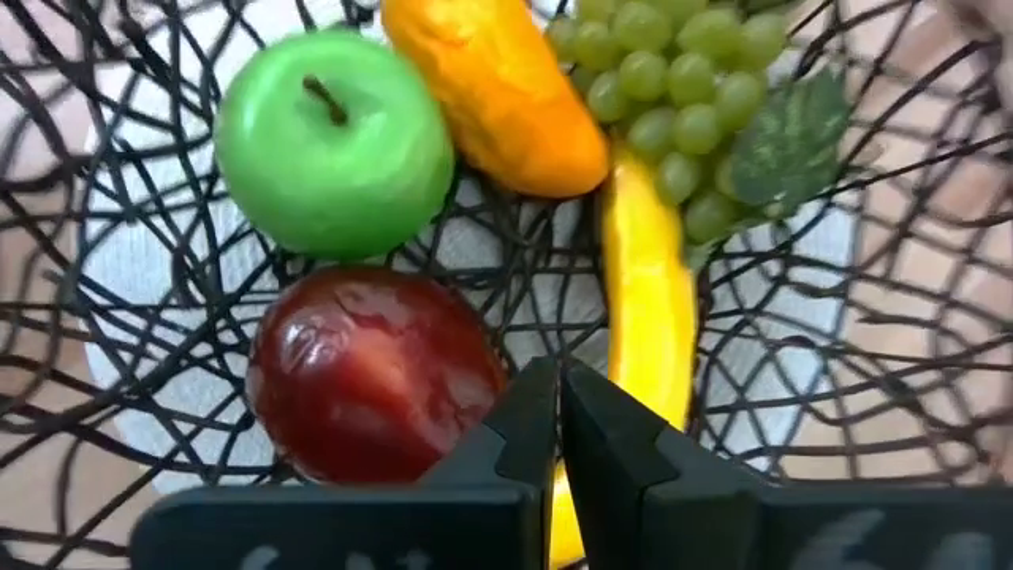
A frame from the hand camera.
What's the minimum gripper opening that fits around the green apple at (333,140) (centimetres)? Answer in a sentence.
The span of the green apple at (333,140) from edge to edge is 7.3 centimetres.

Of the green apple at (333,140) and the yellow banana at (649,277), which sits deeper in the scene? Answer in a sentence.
As for the green apple at (333,140) and the yellow banana at (649,277), the farther away is the yellow banana.

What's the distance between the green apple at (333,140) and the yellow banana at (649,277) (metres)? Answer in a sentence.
In the real scene, the green apple at (333,140) and the yellow banana at (649,277) are separated by 0.125 metres, point to point.

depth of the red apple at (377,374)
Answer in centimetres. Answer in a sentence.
From where the picture was taken, the red apple at (377,374) is about 14.9 centimetres away.

